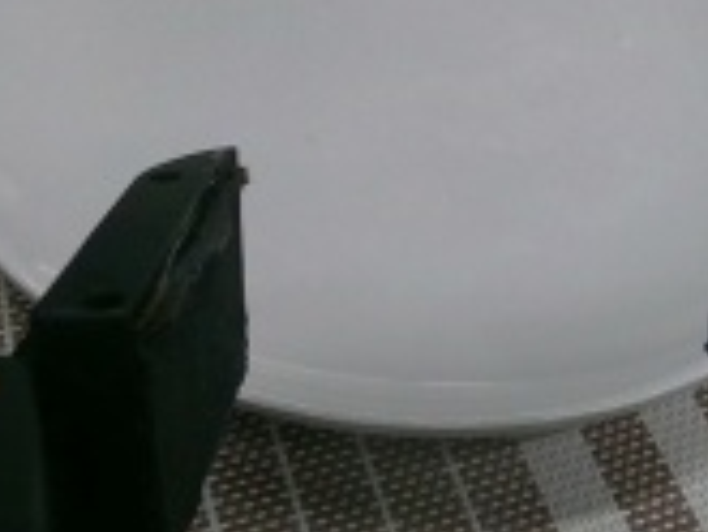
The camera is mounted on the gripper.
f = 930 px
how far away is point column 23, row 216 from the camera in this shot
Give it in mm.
Roughly 158 mm
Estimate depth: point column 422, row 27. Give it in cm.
Roughly 20.8 cm
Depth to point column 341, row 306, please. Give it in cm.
Roughly 16.2 cm
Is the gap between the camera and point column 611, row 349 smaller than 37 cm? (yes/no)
Yes
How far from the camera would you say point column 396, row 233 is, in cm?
Roughly 17.4 cm
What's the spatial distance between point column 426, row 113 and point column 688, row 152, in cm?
Roughly 5.6 cm
